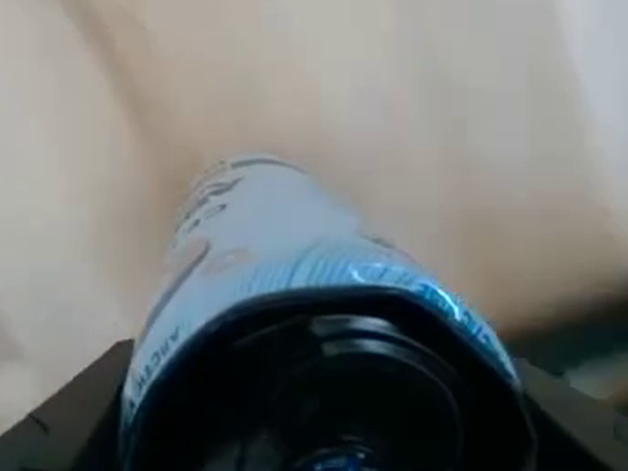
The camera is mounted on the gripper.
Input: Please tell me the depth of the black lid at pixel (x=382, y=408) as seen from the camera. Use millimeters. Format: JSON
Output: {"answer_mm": 70}
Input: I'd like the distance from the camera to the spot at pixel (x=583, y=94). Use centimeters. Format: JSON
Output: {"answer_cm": 22}
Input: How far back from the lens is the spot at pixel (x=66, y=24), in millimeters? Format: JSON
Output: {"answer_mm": 199}
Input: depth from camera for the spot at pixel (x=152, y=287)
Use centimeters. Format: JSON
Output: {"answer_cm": 22}
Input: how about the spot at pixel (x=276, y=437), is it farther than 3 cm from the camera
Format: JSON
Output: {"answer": true}
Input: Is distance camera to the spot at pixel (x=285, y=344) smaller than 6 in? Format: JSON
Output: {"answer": true}
